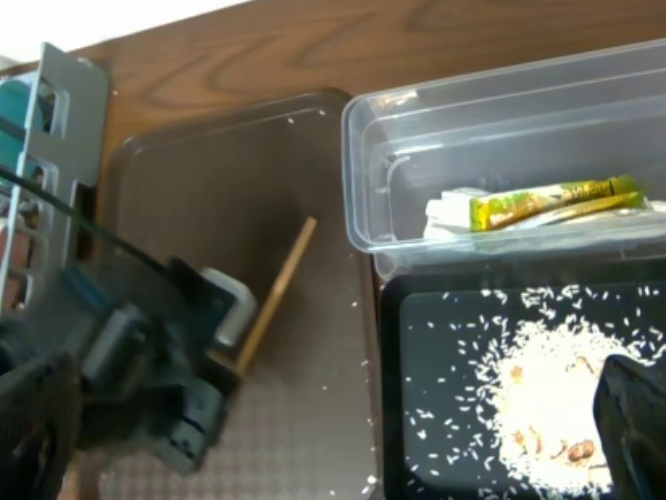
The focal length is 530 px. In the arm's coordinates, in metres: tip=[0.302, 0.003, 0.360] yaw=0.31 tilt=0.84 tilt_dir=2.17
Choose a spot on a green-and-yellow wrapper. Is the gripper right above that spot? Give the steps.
Green-and-yellow wrapper: at (499, 210)
Spot straight below the gripper: (471, 407)
Gap right in the picture ~ 0.037 m
Gap up in the picture ~ 0.151 m
Picture right, in the arm's axes = (cos(yaw), sin(yaw)) = (cos(0.31), sin(0.31)) = (0.952, 0.305)
Picture up, in the arm's axes = (-sin(yaw), cos(yaw)) = (-0.305, 0.952)
Move = gap right * picture right + gap up * picture up = 0.037 * (0.952, 0.305) + 0.151 * (-0.305, 0.952) = (-0.011, 0.155) m
Goal = tip + move = (0.302, 0.003) + (-0.011, 0.155) = (0.291, 0.158) m
Distance to move = sqrt((-0.011)**2 + 0.155**2) = 0.155 m
Lined up (within 0.02 m)? 0.155 >= 0.02, so no
